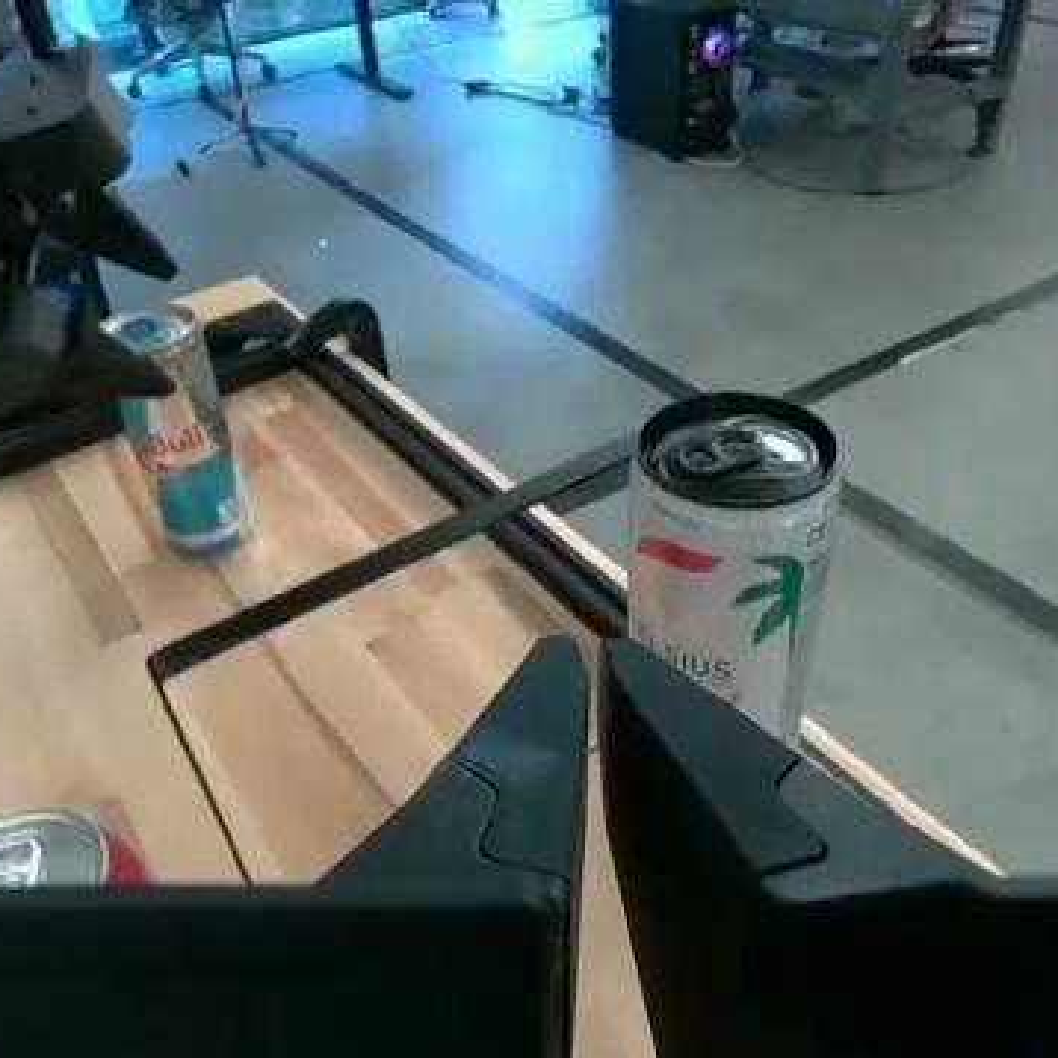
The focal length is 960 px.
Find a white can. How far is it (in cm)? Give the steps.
Position in the image: (731, 562)
Edge pixels: (634, 551), (824, 578)
Size in pixels = √((824 - 634)² + (578 - 551)²) = 192 px
True size ≈ 5.1 cm
Distance from the camera = focal length · true size / size in pixels = 960 · 5.1 / 192 = 25.5 cm
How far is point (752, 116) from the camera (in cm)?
365.3
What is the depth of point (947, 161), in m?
3.196
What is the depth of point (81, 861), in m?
0.264
